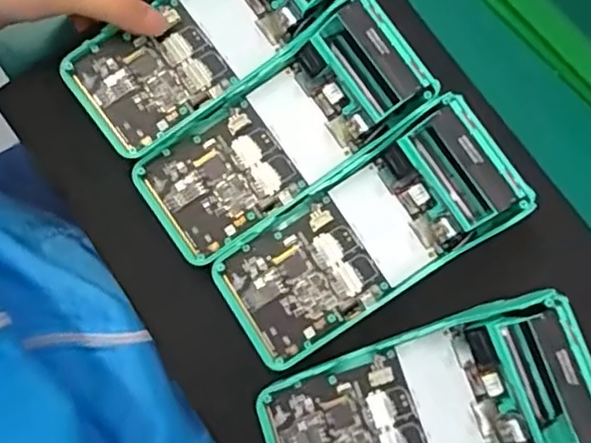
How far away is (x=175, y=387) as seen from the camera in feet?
1.456

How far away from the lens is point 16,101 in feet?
1.252

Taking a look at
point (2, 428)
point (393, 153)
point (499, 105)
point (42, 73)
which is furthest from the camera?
point (499, 105)

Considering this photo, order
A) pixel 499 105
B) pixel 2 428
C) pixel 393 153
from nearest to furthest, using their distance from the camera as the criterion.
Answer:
pixel 2 428 → pixel 393 153 → pixel 499 105

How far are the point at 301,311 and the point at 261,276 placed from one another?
0.030 m

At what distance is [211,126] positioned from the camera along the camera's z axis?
369mm

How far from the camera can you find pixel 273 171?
0.367 m

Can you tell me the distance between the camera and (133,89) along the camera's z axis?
35.8cm

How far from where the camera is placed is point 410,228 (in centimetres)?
36.6

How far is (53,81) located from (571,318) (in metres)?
0.326

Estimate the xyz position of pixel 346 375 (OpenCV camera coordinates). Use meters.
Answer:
(0.029, 0.084, 0.359)

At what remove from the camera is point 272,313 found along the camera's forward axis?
0.362 meters

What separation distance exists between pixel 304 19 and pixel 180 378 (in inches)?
10.20

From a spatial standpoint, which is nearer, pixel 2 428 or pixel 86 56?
pixel 2 428

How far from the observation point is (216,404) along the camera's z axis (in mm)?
446

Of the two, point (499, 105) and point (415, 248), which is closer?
point (415, 248)

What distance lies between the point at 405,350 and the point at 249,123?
15.9cm

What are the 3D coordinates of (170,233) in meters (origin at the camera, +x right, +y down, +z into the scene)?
(-0.073, 0.006, 0.366)

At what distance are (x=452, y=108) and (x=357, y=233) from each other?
3.75 inches

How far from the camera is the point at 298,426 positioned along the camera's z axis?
35.5cm

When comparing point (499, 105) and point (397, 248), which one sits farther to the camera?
point (499, 105)

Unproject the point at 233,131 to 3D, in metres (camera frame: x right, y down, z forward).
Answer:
(-0.037, -0.054, 0.365)

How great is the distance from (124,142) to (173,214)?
0.051 meters
